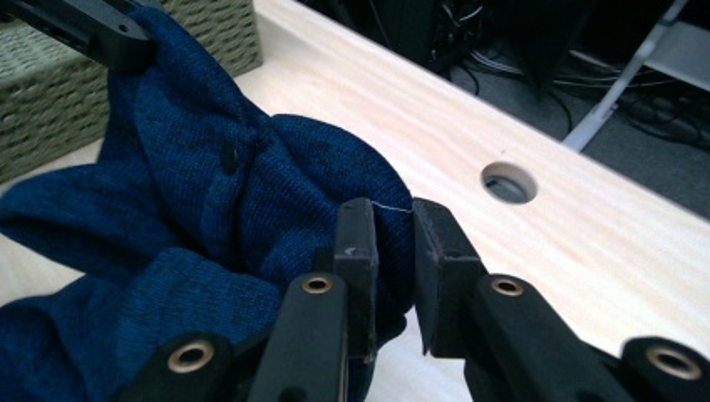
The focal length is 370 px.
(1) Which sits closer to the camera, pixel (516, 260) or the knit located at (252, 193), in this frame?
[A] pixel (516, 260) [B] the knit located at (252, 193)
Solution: [B] the knit located at (252, 193)
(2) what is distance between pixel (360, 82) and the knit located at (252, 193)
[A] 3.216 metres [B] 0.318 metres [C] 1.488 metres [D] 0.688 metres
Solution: [B] 0.318 metres
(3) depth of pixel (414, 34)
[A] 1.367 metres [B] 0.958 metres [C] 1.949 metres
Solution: [A] 1.367 metres
